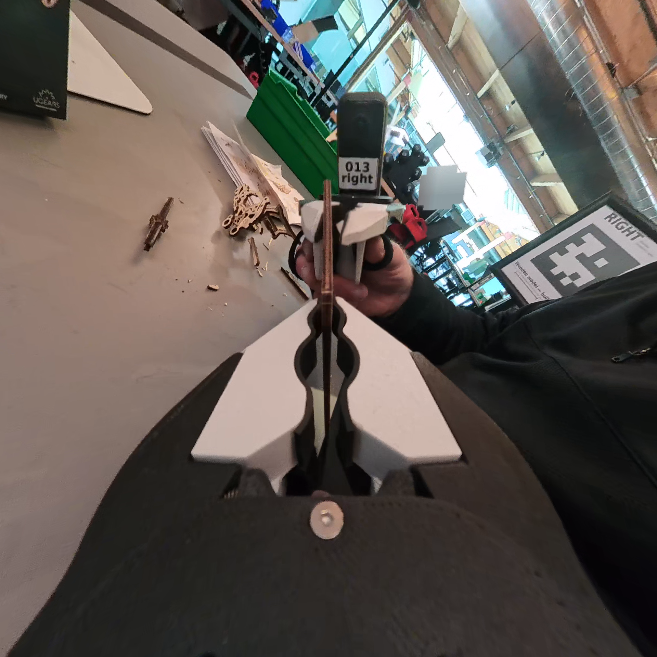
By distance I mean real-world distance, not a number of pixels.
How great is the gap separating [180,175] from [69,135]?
0.322ft

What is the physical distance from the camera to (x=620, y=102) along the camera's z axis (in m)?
2.77

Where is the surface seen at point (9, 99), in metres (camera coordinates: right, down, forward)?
(-0.219, -0.157, 0.189)

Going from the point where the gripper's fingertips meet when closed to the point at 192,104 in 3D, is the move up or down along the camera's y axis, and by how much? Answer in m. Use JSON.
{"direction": "up", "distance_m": 0.340}

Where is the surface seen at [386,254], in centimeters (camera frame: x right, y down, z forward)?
(5.2, -6.6, 24.7)

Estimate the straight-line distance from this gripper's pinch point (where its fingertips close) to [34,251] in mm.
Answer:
179

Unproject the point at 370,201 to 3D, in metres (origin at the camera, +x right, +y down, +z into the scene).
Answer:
(0.038, -0.116, 0.252)

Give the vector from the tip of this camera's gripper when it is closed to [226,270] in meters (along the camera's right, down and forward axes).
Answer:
(-0.106, -0.045, 0.134)

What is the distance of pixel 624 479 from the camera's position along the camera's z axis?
0.19 metres

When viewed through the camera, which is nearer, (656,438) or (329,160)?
(656,438)

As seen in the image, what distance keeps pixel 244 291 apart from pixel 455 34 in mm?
7123

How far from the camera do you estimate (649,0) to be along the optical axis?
2536 millimetres

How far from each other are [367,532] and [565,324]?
1.234ft

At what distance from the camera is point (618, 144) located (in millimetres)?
2910

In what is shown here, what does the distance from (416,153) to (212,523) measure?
2231 millimetres

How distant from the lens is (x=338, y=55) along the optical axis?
4.61 meters

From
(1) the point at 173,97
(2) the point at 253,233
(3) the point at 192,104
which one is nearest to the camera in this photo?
(2) the point at 253,233

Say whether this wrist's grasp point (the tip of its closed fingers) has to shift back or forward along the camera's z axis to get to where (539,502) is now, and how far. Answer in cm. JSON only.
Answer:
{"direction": "back", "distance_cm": 9.6}

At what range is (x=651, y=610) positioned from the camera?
158 millimetres

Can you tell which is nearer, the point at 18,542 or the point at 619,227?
the point at 18,542

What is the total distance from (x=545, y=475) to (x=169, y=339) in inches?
11.99

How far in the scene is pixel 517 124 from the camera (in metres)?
4.91

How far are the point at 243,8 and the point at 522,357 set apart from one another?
3.13 meters

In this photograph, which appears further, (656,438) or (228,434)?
(656,438)

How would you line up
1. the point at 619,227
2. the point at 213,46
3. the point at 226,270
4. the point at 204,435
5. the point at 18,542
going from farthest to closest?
the point at 213,46, the point at 619,227, the point at 226,270, the point at 18,542, the point at 204,435

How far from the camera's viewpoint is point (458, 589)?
0.04 meters

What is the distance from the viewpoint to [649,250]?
2.054 ft
